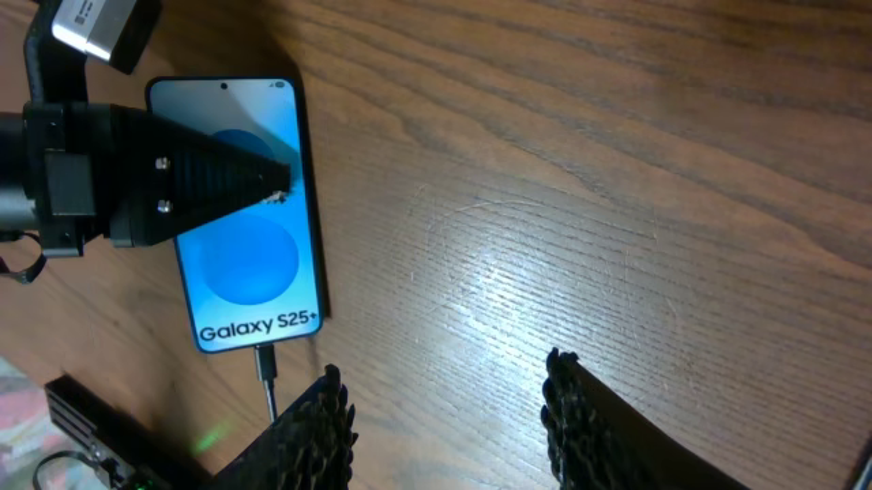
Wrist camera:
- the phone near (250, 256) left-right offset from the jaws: left: 10.8 centimetres
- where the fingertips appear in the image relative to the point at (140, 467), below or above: above
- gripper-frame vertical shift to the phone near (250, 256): down: 4.4 centimetres
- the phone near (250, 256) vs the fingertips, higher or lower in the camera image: higher
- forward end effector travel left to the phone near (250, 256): 16.1 centimetres
